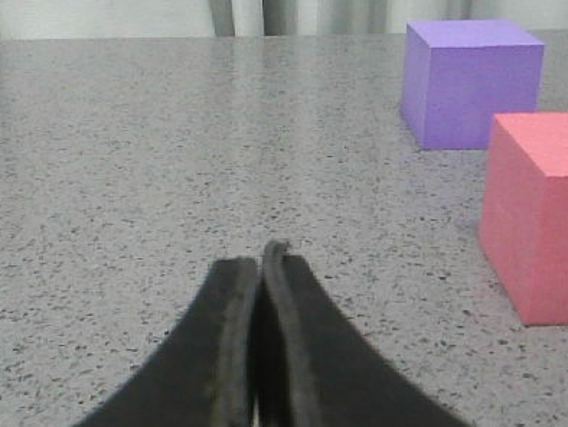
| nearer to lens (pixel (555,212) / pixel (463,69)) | pixel (555,212) |
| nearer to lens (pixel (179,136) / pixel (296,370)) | pixel (296,370) |
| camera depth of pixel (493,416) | 0.222 m |
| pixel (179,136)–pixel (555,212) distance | 0.237 m |
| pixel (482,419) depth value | 0.221 m |
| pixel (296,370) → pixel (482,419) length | 0.157 m |
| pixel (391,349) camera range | 0.247 m |
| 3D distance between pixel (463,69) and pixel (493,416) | 0.207 m |
